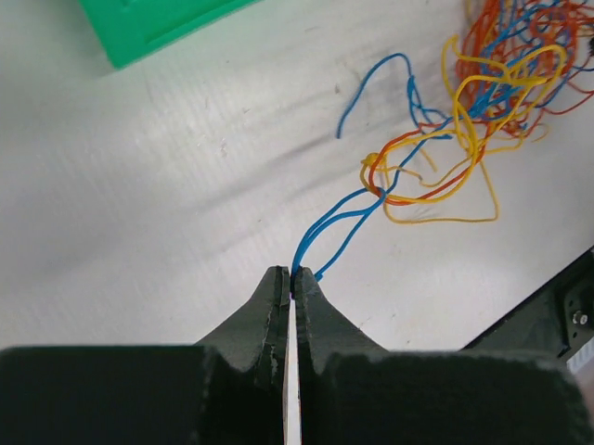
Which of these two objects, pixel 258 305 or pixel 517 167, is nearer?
pixel 258 305

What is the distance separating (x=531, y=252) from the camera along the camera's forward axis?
0.350 meters

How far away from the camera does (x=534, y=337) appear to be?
0.380 m

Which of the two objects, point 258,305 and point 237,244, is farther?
point 237,244

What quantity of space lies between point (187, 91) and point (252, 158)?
49 mm

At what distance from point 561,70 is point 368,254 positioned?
208 mm

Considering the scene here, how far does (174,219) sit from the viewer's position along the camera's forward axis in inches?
8.37

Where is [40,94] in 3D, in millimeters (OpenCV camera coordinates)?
(-115, -58, 177)

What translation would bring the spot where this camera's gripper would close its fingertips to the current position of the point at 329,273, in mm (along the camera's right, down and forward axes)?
(23, 13, 113)

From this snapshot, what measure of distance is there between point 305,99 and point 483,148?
14.6cm

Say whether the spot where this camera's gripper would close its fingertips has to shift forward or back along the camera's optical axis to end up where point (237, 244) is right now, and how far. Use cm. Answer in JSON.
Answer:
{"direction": "forward", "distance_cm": 8.2}

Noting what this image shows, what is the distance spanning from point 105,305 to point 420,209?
0.690 ft

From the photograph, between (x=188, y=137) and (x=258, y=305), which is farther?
(x=188, y=137)

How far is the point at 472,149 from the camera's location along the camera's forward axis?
0.283m

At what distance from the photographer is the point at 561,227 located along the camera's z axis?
362 millimetres

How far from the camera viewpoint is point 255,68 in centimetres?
21.7

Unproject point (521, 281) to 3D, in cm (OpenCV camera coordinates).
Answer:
(19.8, 5.3, 35.2)

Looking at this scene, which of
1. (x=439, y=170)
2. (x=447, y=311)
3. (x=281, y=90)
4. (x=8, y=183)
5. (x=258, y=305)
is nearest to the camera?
(x=258, y=305)

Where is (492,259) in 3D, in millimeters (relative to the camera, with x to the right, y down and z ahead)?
(161, 31, 329)

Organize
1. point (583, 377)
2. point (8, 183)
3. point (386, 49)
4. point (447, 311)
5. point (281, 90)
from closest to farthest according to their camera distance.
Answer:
point (8, 183)
point (281, 90)
point (386, 49)
point (447, 311)
point (583, 377)

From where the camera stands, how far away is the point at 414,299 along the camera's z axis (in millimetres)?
300

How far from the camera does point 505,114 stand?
0.284 metres

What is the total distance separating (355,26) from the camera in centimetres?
23.8

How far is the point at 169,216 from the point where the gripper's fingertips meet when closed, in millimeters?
93

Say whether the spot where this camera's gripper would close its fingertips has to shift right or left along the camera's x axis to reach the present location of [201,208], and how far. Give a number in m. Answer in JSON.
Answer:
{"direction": "left", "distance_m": 0.049}

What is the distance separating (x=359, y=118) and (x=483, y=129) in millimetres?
103

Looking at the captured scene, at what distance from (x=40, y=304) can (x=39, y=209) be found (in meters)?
0.047
